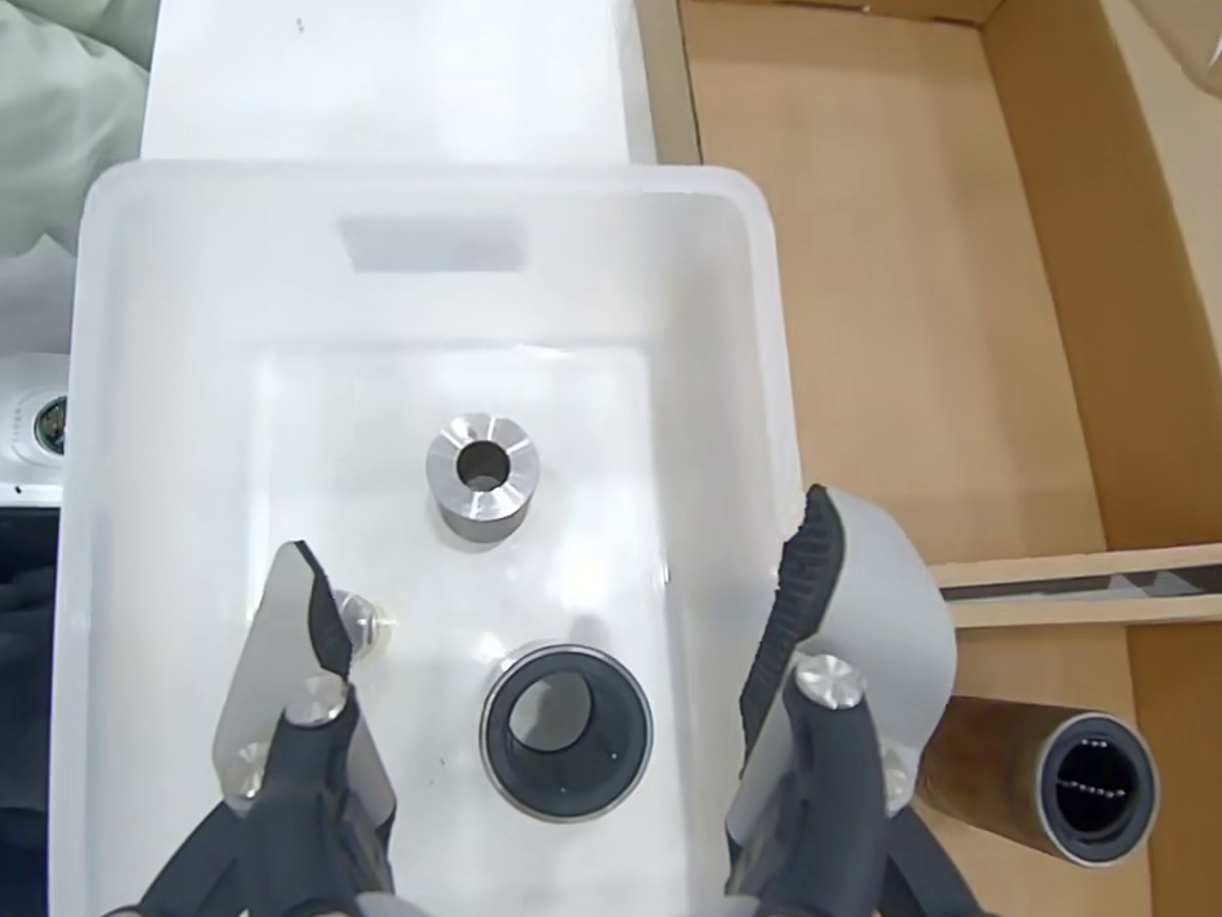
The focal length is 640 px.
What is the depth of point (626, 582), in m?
0.27
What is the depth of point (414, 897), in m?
0.24
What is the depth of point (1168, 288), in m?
0.26
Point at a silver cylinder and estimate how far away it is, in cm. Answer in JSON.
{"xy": [1015, 781], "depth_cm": 20.8}
